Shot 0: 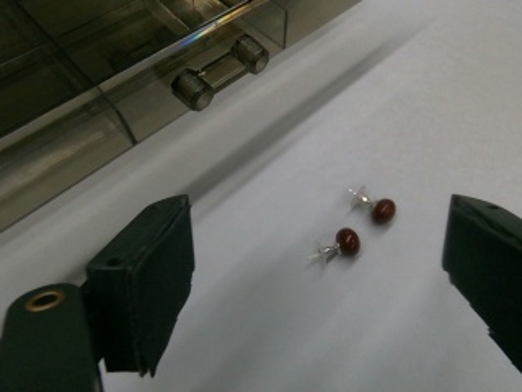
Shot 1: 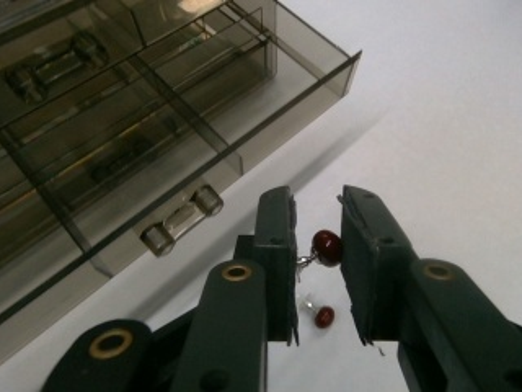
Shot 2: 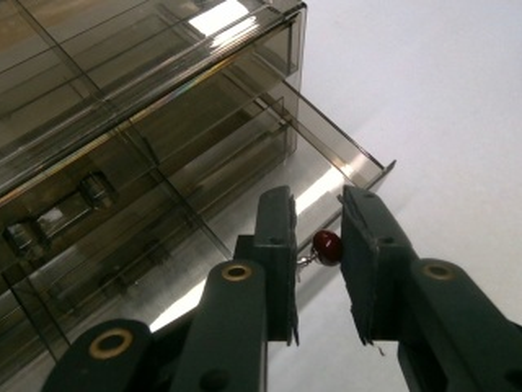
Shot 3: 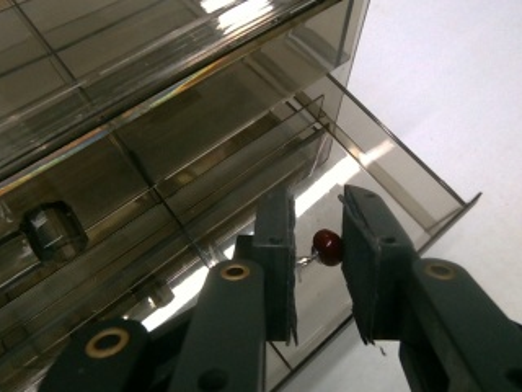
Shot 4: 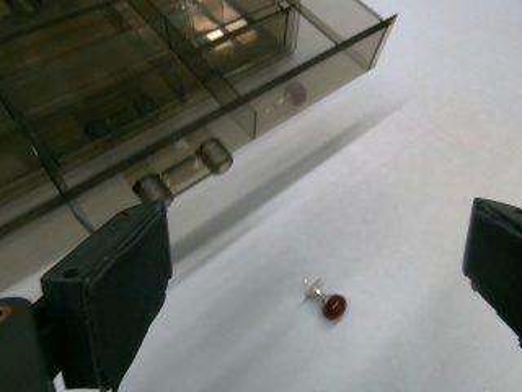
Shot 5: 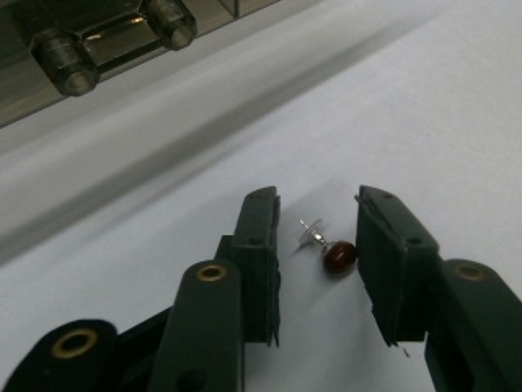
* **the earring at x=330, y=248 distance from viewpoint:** 0.11 m
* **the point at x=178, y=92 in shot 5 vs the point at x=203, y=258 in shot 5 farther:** the point at x=178, y=92 in shot 5
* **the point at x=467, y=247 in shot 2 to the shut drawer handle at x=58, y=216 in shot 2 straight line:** 0.20 m
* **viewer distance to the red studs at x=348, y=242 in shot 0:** 0.14 m
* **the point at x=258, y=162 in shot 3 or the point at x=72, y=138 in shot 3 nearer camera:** the point at x=72, y=138 in shot 3
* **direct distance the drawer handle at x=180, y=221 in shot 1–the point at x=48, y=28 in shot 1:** 0.08 m
